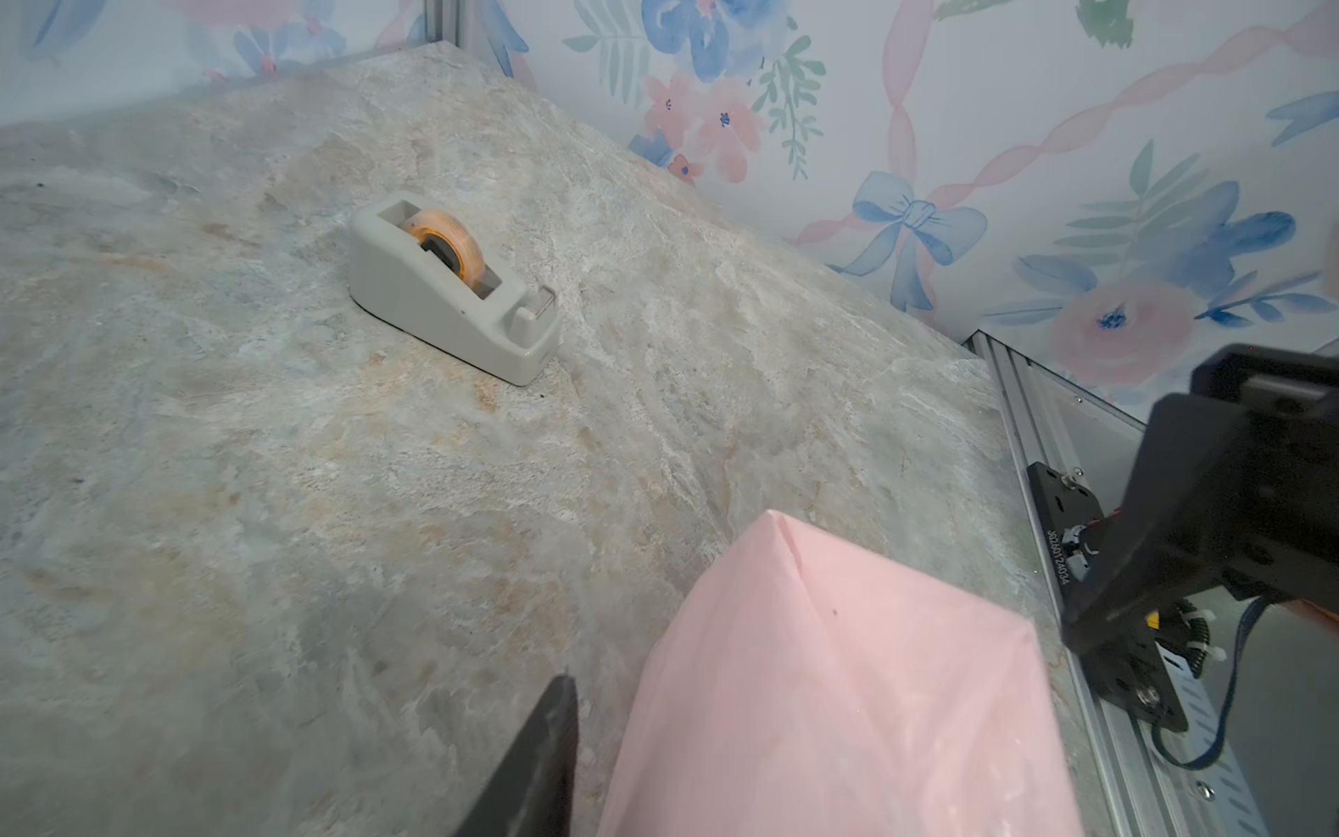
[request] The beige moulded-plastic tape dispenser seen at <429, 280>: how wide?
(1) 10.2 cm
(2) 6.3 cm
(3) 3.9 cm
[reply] (2)
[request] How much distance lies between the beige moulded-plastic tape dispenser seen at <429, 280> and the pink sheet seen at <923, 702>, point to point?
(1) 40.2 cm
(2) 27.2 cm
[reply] (2)
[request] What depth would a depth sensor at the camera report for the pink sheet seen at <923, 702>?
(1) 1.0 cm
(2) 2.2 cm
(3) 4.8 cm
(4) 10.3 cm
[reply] (4)
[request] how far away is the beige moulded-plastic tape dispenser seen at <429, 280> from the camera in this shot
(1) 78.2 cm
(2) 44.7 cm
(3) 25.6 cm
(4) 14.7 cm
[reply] (3)
